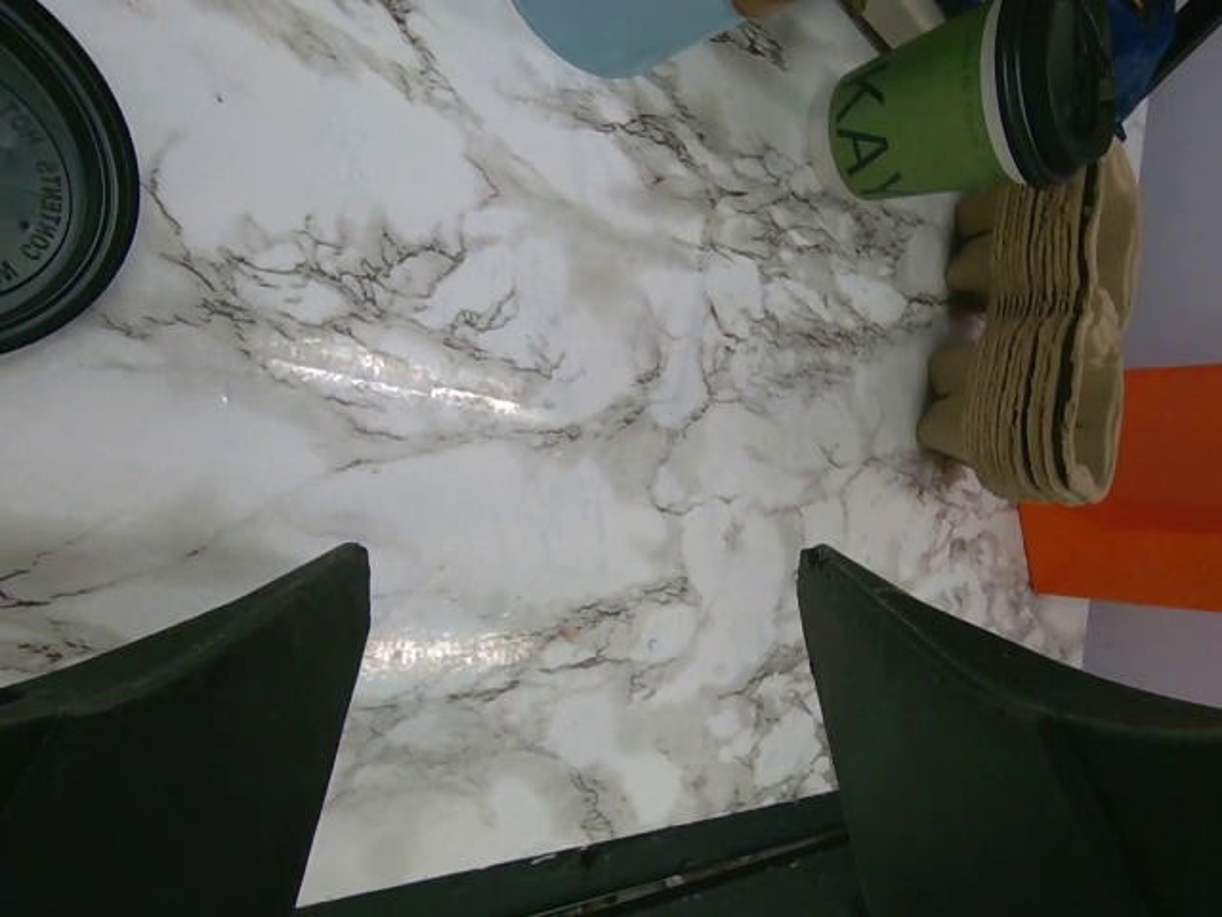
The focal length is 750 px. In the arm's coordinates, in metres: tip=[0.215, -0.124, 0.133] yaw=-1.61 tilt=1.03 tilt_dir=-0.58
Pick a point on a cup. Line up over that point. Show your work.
Cup: pixel (999, 96)
Where the gripper would land: (348, 512)
Offset right in the picture: about 0.232 m
Offset up in the picture: about 0.164 m
Picture right, in the arm's axes = (cos(yaw), sin(yaw)) = (cos(-1.61), sin(-1.61)) = (-0.039, -0.999)
Picture up, in the arm's axes = (-sin(yaw), cos(yaw)) = (0.999, -0.039)
Move = offset right * picture right + offset up * picture up = 0.232 * (-0.039, -0.999) + 0.164 * (0.999, -0.039) = (0.155, -0.238) m
New position = tip + move = (0.215, -0.124) + (0.155, -0.238) = (0.370, -0.362) m
Distance to move = sqrt(0.155^2 + (-0.238)^2) = 0.284 m
Lined up already (within 0.02 m)? 0.284 >= 0.02, so no
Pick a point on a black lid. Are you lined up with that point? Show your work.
Black lid: pixel (69, 176)
Where the gripper would land: (348, 512)
Offset right in the picture: about -0.073 m
Offset up in the picture: about 0.090 m
Picture right, in the arm's axes = (cos(yaw), sin(yaw)) = (cos(-1.61), sin(-1.61)) = (-0.039, -0.999)
Picture up, in the arm's axes = (-sin(yaw), cos(yaw)) = (0.999, -0.039)
Move = offset right * picture right + offset up * picture up = -0.073 * (-0.039, -0.999) + 0.090 * (0.999, -0.039) = (0.093, 0.069) m
New position = tip + move = (0.215, -0.124) + (0.093, 0.069) = (0.308, -0.055) m
Distance to move = sqrt(0.093^2 + 0.069^2) = 0.116 m
Lined up (within 0.02 m)? 0.116 >= 0.02, so no
